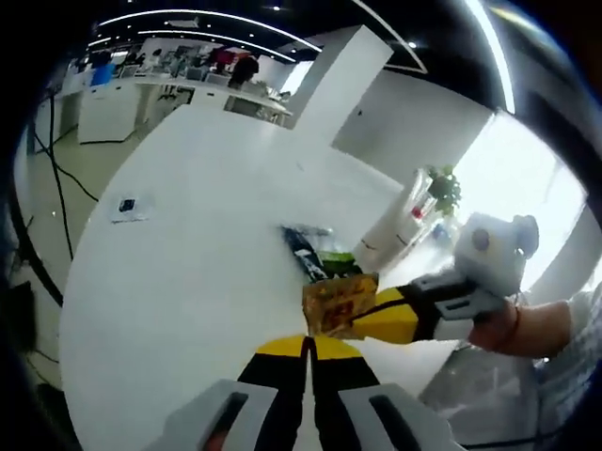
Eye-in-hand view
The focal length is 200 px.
1. How far do you reckon pixel (146,254) is from pixel (182,306)? (Unit: m) Reply in plain English.
0.068 m or so.
2. Determine whether pixel (172,196) is located at a distance greater than 0.52 m from the camera. Answer yes or no.
No.
3. Are the camera and pixel (182,306) separated by more than 0.3 m? Answer yes or no.
No.
4. What's the camera's distance to pixel (292,178)? (Unit: m) Reply in plain English.
Depth: 0.419 m.
5. Is pixel (468,149) out past 0.9 m from the camera? Answer yes or no.
Yes.
6. Tell me how far into the scene pixel (146,254) sits, measured from the camera. (Unit: m) Reply in plain English.
0.149 m, roughly.
7. Camera distance of pixel (202,133)? (Unit: m) Reply in plain English.
Around 0.365 m.
8. Work out how far pixel (348,270) is from the camera's viewpoint. (Unit: m) Reply in plain English.
I'd estimate 0.292 m.
